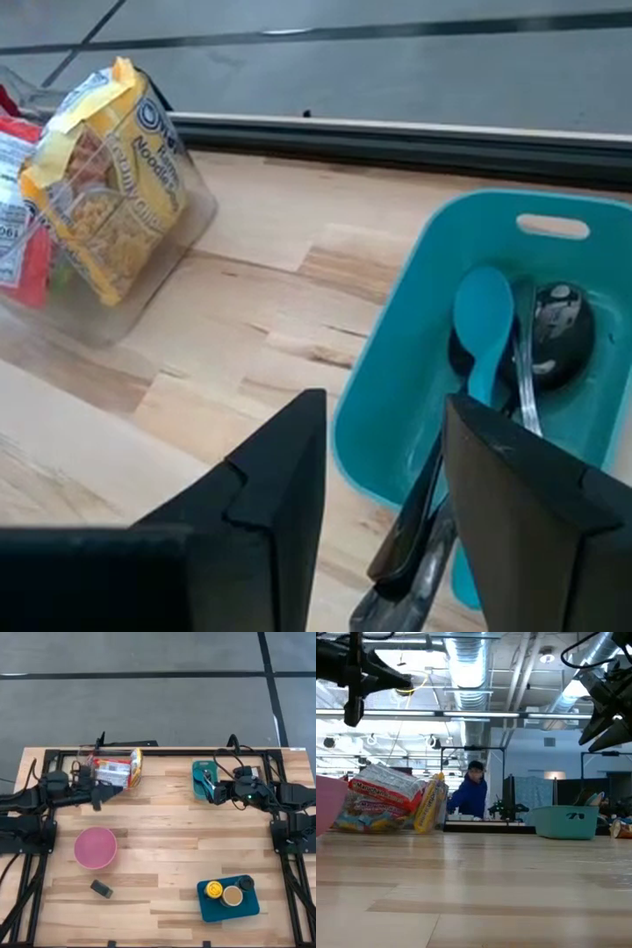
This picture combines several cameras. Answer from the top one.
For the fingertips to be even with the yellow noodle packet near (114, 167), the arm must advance twenty-six centimetres.
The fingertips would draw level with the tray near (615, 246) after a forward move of sixteen centimetres.
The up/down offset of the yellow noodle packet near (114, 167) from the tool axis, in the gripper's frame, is two centimetres up.
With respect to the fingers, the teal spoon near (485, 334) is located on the right.
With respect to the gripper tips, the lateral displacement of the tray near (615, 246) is twelve centimetres right.
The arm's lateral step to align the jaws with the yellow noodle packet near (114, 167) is fifteen centimetres left.
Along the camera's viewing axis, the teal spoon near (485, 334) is twenty-eight centimetres out.
